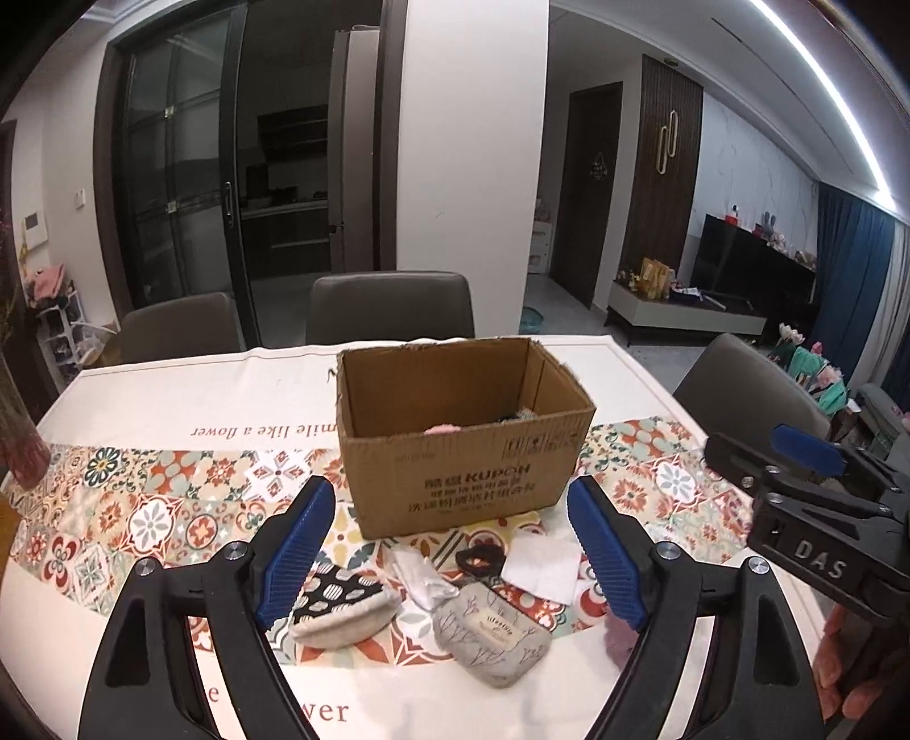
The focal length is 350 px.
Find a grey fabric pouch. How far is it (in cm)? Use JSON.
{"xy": [484, 633], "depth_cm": 25.1}
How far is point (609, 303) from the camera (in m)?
2.52
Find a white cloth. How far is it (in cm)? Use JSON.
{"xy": [541, 563], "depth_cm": 32.2}
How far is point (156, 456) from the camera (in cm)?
39.3
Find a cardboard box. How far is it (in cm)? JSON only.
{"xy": [412, 481], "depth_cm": 29.7}
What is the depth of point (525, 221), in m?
1.38
